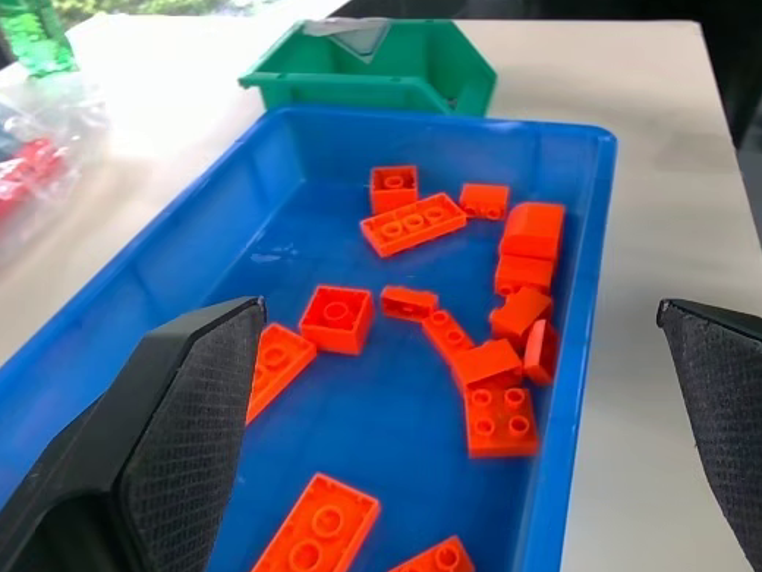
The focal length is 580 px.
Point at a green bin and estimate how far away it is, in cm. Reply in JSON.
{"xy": [425, 66], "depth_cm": 47.1}
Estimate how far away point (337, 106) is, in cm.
38.1
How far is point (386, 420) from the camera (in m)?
0.259
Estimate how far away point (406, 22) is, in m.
0.453
